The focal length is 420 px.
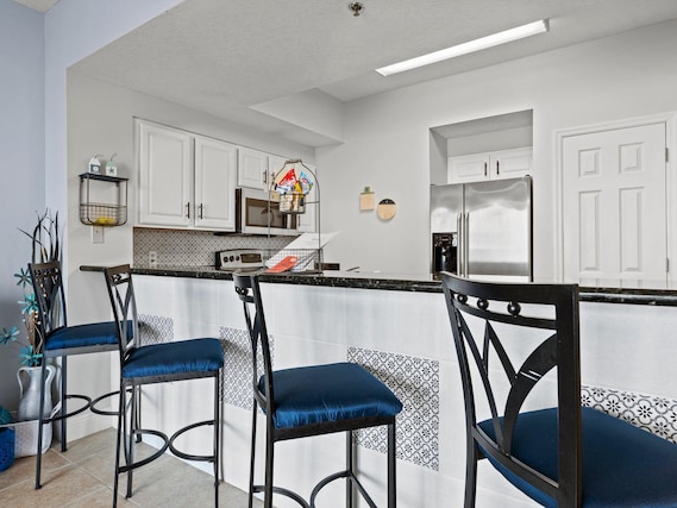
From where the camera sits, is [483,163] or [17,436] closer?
[17,436]

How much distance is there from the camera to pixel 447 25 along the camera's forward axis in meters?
2.29

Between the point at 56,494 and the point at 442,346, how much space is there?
2009mm

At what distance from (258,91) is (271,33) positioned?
83 centimetres

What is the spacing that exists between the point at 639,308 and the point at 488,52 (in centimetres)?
301

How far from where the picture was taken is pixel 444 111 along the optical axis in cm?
399

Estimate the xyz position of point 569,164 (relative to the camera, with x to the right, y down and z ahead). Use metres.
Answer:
(1.85, -0.72, 3.40)

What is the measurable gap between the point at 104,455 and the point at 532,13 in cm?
342

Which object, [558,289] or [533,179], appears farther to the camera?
[533,179]

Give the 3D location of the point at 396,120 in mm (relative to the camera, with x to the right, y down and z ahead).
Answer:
(595, -1365, 4307)

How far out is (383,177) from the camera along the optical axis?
4426 mm

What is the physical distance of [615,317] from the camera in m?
1.17

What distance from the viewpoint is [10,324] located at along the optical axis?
2674 millimetres

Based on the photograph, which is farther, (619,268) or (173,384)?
(619,268)

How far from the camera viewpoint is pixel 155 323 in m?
2.55

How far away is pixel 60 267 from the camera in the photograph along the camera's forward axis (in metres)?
2.36

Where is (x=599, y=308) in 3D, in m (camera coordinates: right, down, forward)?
(0.73, 0.15, 1.19)

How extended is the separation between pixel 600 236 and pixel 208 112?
3331mm

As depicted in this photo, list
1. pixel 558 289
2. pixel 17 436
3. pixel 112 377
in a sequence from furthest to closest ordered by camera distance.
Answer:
pixel 112 377 → pixel 17 436 → pixel 558 289

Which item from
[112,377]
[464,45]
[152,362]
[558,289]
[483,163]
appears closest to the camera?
[558,289]

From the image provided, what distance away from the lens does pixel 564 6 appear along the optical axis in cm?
216

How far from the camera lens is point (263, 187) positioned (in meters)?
4.09

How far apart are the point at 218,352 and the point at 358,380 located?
771 millimetres
